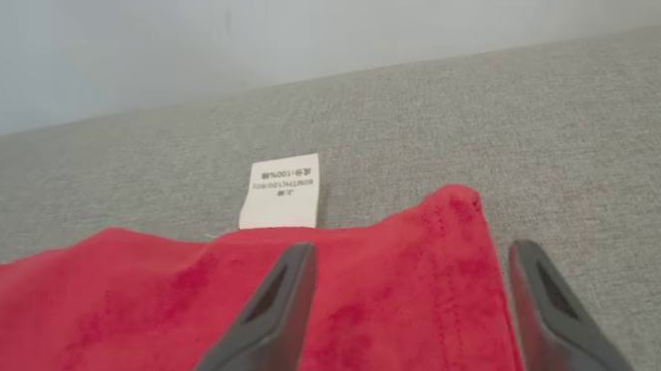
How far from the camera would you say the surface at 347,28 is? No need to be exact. Roughly 44 cm
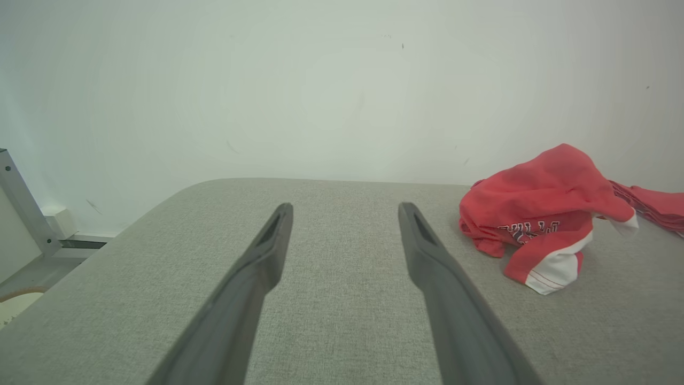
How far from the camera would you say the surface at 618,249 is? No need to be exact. Roughly 30 cm
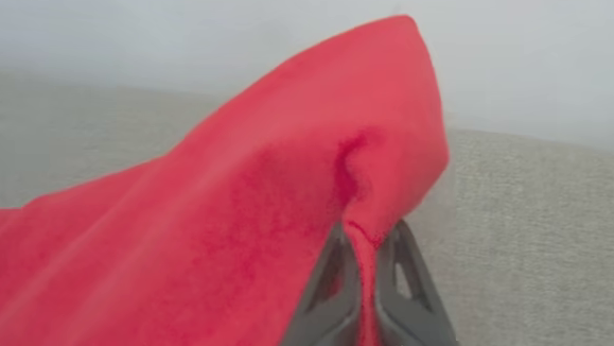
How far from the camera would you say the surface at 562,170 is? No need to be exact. Roughly 26 cm
